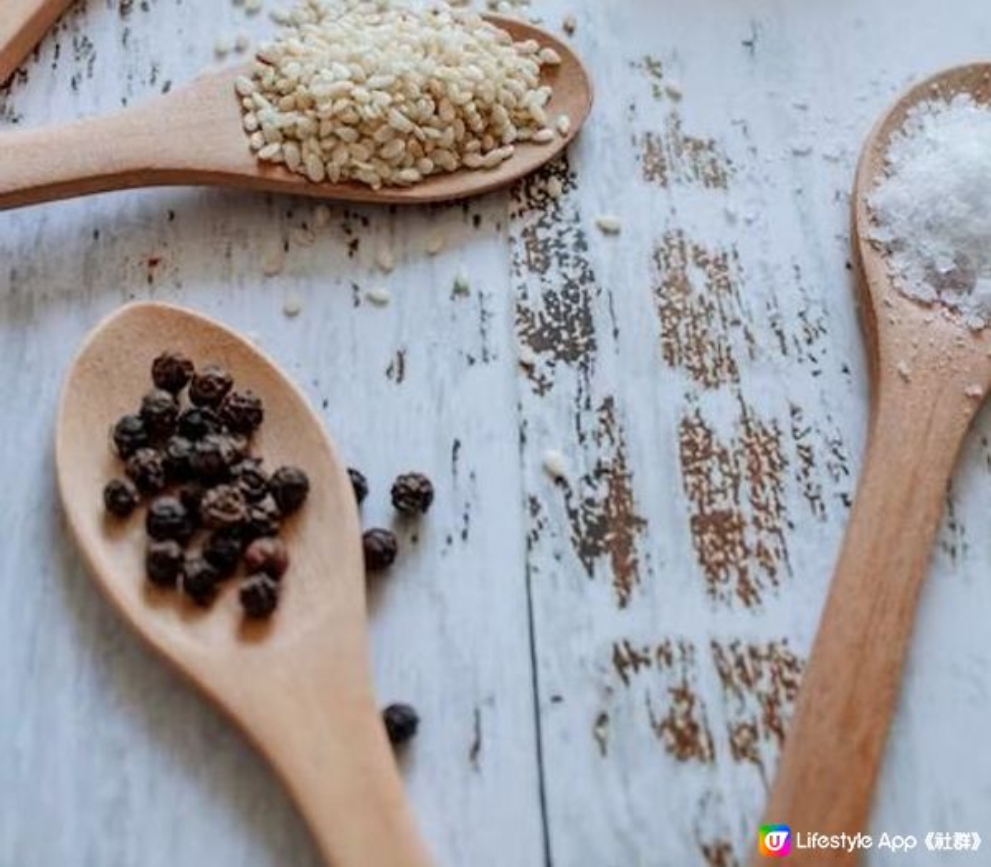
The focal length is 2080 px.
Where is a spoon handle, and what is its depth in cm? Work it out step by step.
Position in the image: (869, 611)
Opposite edges: (805, 864), (934, 369)
Apparent size = √((934 − 805)² + (864 − 369)²) = 512 px
Real size ≈ 6.3 cm
Distance from the camera = focal length × real size ÷ apparent size = 2080 × 6.3 ÷ 512 = 25.6 cm
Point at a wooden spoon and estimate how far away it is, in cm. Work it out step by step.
Position in the image: (218, 646)
Opposite edges: (109, 319), (392, 864)
Apparent size = √((392 − 109)² + (864 − 319)²) = 614 px
Real size ≈ 7.5 cm
Distance from the camera = focal length × real size ÷ apparent size = 2080 × 7.5 ÷ 614 = 25.4 cm
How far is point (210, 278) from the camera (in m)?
0.291
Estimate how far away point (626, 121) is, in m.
0.308
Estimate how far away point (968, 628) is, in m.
0.264
